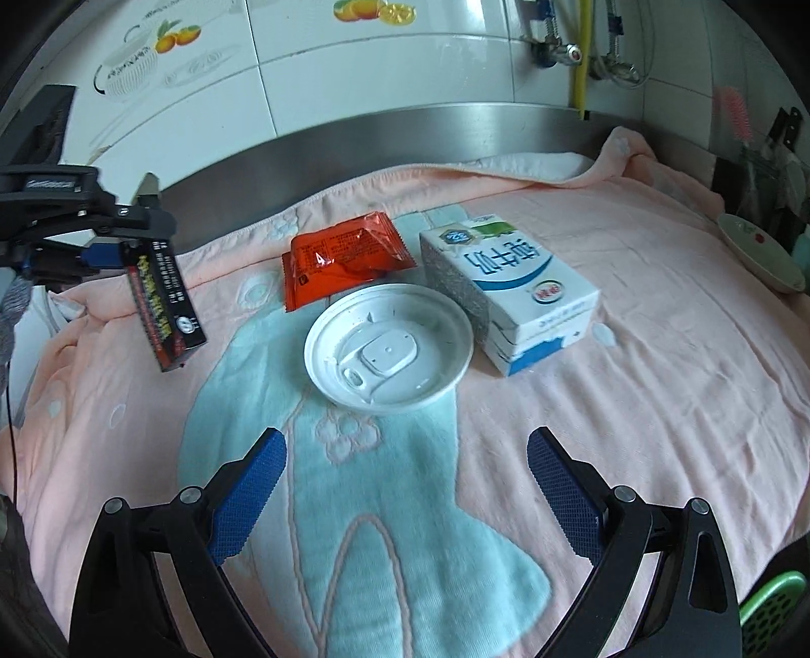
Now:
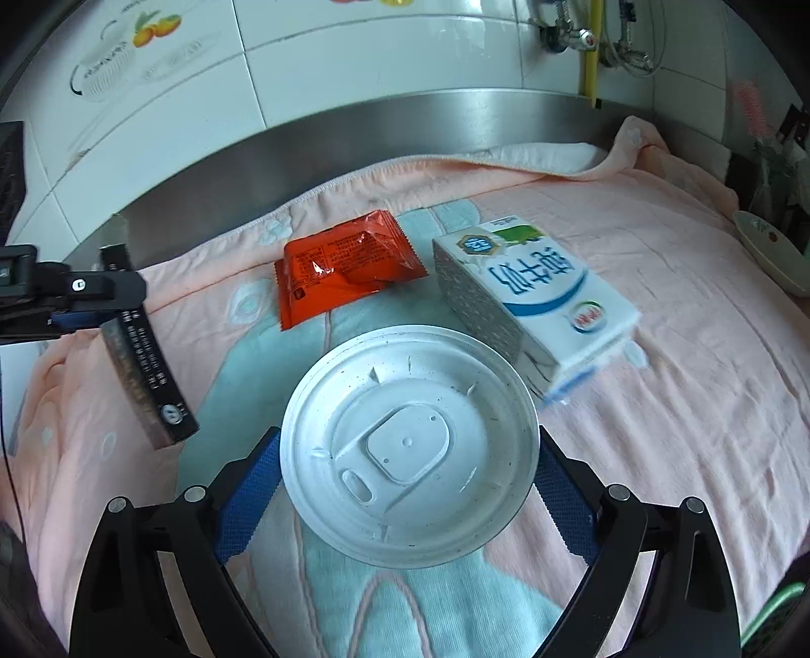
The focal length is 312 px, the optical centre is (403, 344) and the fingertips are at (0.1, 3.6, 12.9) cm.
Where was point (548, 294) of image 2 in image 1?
[514, 274]
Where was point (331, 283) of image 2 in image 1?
[331, 272]
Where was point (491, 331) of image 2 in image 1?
[465, 307]
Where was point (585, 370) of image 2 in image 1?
[548, 339]
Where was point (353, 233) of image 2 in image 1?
[352, 229]
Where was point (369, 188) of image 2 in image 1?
[368, 193]
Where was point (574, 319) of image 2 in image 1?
[536, 293]
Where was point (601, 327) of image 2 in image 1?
[559, 299]
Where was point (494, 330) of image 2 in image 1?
[468, 306]
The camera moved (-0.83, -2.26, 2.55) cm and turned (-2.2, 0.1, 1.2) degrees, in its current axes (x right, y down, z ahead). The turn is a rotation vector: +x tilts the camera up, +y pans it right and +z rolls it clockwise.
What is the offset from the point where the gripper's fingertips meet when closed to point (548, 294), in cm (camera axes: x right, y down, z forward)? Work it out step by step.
Match in image 1: (514, 274)
Lens distortion: too large to triangulate
Depth ~ 13.4 cm
Right of the camera ~ 6.8 cm
Down from the camera ~ -2.4 cm
From the fingertips = (right, down, depth) - fingertips = (6.8, -2.4, 13.4) - (0.1, 3.6, 12.9) = (6.7, -6.0, 0.5) cm
If I closed now, would that point be between the fingertips? no
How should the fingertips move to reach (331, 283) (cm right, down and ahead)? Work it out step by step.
Match in image 1: (331, 272)
Lens distortion: too large to triangulate
Depth ~ 20.3 cm
Right of the camera ~ -4.9 cm
Down from the camera ~ -4.1 cm
From the fingertips = (right, down, depth) - fingertips = (-4.9, -4.1, 20.3) - (0.1, 3.6, 12.9) = (-5.0, -7.7, 7.4) cm
If I closed now, would that point be between the fingertips? no
